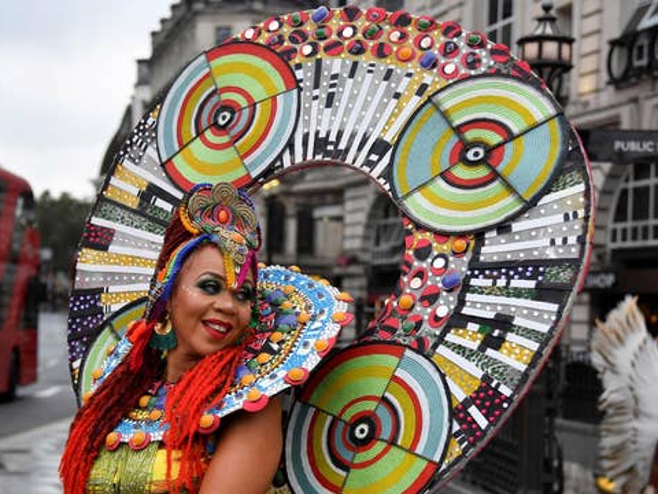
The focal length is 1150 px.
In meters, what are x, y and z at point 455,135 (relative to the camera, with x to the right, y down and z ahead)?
(0.40, -0.35, 3.63)

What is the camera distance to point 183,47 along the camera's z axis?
6602 cm

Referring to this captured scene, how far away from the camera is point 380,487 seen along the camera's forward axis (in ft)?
11.1

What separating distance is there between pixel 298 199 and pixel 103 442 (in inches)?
1606

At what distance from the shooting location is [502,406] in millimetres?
3307

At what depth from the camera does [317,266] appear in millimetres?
50439

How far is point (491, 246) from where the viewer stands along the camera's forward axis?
3.49m

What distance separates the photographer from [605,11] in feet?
71.8

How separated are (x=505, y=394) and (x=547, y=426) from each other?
743 cm

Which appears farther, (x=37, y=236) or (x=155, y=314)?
(x=37, y=236)

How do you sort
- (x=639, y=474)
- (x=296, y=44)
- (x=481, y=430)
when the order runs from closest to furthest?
(x=481, y=430)
(x=296, y=44)
(x=639, y=474)

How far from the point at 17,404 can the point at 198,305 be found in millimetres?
20617

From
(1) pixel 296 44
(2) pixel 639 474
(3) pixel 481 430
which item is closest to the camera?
(3) pixel 481 430

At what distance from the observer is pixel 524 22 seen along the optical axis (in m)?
20.7

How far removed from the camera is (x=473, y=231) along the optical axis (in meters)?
3.52

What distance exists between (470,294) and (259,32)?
126cm

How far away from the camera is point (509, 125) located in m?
3.55

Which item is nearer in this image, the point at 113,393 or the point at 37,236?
the point at 113,393

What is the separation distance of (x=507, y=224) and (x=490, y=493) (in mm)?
7078

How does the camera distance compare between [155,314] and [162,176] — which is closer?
[155,314]

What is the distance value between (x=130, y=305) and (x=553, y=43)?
22.6ft

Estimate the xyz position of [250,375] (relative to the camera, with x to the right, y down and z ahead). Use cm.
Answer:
(-22, 36, 326)

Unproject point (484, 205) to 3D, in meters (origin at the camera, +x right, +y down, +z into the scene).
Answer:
(0.48, -0.13, 3.53)
